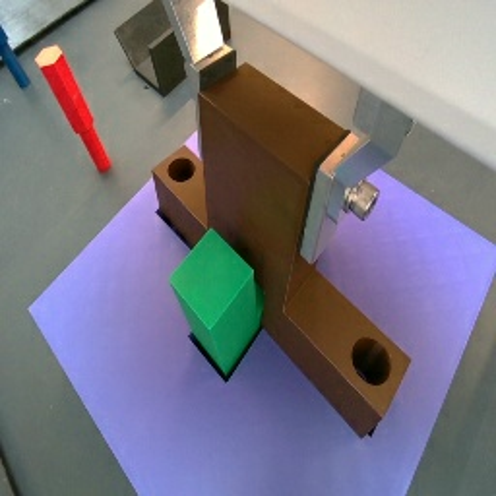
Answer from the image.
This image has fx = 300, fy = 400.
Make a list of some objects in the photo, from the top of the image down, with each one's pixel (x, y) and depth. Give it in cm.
red peg: [51, 61], 24.6 cm
green block: [221, 301], 13.9 cm
purple square board: [113, 320], 20.0 cm

